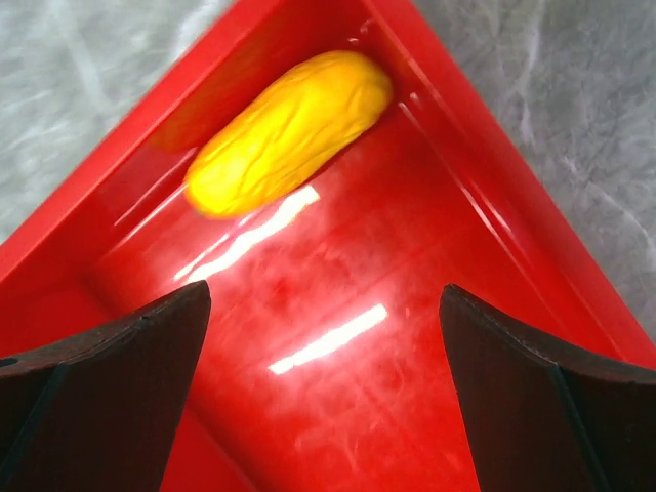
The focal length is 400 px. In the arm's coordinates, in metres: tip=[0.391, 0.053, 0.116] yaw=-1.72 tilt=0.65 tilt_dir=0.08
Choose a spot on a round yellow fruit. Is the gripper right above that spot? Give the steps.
Round yellow fruit: at (331, 97)
Where the gripper would land: (358, 234)
Gap right in the image ≈ -0.007 m
Gap up in the image ≈ 0.075 m
Image right, in the arm's axes = (cos(yaw), sin(yaw)) = (cos(-1.72), sin(-1.72)) = (-0.149, -0.989)
Image up, in the arm's axes = (-sin(yaw), cos(yaw)) = (0.989, -0.149)
Move = gap right × image right + gap up × image up = -0.007 × (-0.149, -0.989) + 0.075 × (0.989, -0.149) = (0.075, -0.004) m
New position = tip + move = (0.391, 0.053) + (0.075, -0.004) = (0.466, 0.049) m
Distance to move = √(0.075² + (-0.004)²) = 0.075 m
Lined up (within 0.02 m)? 0.075 ≥ 0.02, so no
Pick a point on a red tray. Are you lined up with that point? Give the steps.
Red tray: at (322, 392)
Where the gripper would land: (358, 234)
Gap right in the image ≈ -0.025 m
Gap up in the image ≈ -0.112 m
Image right, in the arm's axes = (cos(yaw), sin(yaw)) = (cos(-1.72), sin(-1.72)) = (-0.149, -0.989)
Image up, in the arm's axes = (-sin(yaw), cos(yaw)) = (0.989, -0.149)
Move = gap right × image right + gap up × image up = -0.025 × (-0.149, -0.989) + (-0.112) × (0.989, -0.149) = (-0.107, 0.041) m
New position = tip + move = (0.391, 0.053) + (-0.107, 0.041) = (0.284, 0.094) m
Distance to move = √((-0.107)² + 0.041²) = 0.115 m
Lined up (within 0.02 m)? 0.115 ≥ 0.02, so no
